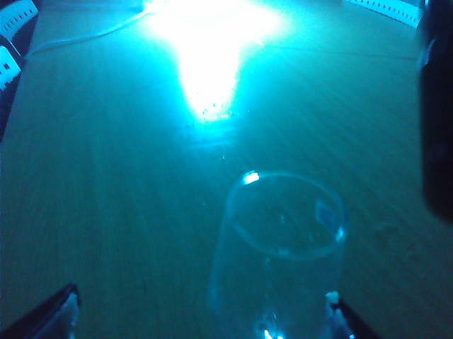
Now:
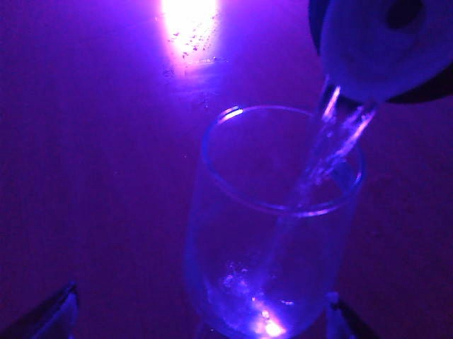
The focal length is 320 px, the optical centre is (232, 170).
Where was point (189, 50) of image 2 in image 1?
[208, 107]
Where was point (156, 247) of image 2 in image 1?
[176, 288]
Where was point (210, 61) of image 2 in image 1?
[227, 117]
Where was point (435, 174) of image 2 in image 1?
[439, 224]
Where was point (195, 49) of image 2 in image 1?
[214, 105]
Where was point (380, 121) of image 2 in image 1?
[385, 172]
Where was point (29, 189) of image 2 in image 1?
[64, 232]
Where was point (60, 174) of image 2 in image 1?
[92, 219]
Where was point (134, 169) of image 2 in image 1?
[157, 214]
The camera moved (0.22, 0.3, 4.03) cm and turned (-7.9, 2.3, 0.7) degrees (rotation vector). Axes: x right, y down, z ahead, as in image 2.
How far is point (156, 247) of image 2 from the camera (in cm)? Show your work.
In image 1: (176, 288)
Lens distortion: small
Corrected for the turn = (176, 288) rotated by (7.9, -2.3, -0.7) degrees = (166, 241)
Parallax in x = 166 - 156 = 10 px
Pixels from centre = 166 - 232 = -66 px
Depth = (focal length × move right - pixels from centre × move ahead) / parallax = (320 × 0.22 - (-66) × 4.03) / 10 = (70.4 - (-265.98)) / 10 = 336.38 / 10 = 33.6 cm
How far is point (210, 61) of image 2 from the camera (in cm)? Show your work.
In image 1: (227, 117)
Lens distortion: small
Corrected for the turn = (227, 117) rotated by (7.9, -2.3, -0.7) degrees = (213, 70)
Parallax in y = 70 - 61 = 9 px, too small to triangulate
Estimated depth ≈ 58.8 cm
